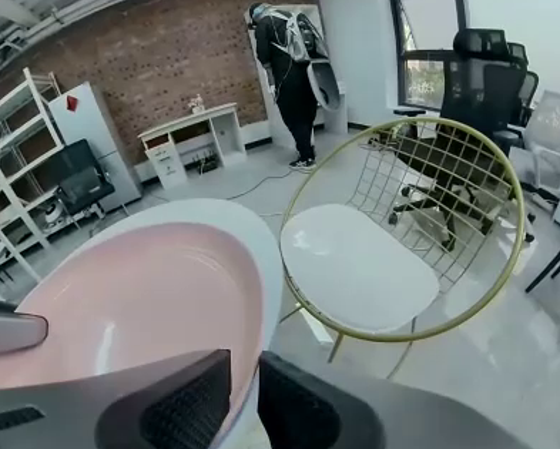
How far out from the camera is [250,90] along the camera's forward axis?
269.1 centimetres

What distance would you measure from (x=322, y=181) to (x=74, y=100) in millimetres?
2547

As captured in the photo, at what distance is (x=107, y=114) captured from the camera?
1.853m

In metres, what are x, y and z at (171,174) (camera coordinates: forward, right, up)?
(2.310, -1.250, 0.608)

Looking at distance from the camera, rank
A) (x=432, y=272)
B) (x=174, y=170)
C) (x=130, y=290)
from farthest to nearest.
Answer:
1. (x=174, y=170)
2. (x=432, y=272)
3. (x=130, y=290)

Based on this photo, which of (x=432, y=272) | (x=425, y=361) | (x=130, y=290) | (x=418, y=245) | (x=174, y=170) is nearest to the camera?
(x=130, y=290)

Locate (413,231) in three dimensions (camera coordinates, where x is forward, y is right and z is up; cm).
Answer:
(118.5, 78.2, -3.1)

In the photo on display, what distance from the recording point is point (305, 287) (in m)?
0.442

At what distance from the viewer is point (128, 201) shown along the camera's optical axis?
2.160 metres

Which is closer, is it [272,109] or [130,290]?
[130,290]

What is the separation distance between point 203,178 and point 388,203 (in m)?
1.887

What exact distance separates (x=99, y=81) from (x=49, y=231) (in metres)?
1.930

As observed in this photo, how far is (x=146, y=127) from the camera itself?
2.336m

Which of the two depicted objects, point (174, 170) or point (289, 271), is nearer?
point (289, 271)

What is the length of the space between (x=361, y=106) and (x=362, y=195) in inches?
74.88

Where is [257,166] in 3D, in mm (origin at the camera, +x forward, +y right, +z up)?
(2386, -246, 658)

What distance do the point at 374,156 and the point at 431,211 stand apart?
3.618ft

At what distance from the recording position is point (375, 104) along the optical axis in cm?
259.6

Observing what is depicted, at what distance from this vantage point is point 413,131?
3.807ft

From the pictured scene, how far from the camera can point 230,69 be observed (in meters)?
2.455

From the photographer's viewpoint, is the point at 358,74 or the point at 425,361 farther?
the point at 358,74

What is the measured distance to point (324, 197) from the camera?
1.639 meters

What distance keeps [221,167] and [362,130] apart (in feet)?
6.700
